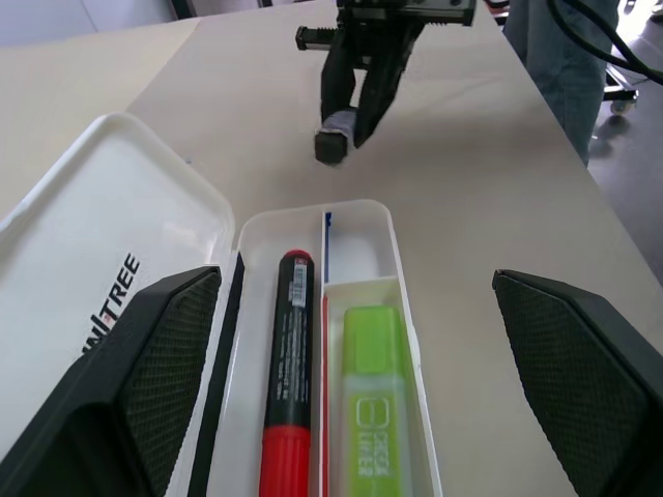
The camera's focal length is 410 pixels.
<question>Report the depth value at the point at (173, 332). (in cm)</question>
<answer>7.3 centimeters</answer>
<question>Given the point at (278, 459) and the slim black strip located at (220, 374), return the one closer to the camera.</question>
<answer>the point at (278, 459)</answer>
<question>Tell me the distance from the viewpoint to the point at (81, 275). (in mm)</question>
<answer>148 millimeters</answer>
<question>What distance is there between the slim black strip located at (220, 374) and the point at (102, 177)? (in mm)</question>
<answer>101 millimeters</answer>
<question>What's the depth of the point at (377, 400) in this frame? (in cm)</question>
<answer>16.0 centimeters</answer>
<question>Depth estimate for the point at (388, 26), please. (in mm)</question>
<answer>230 millimeters</answer>
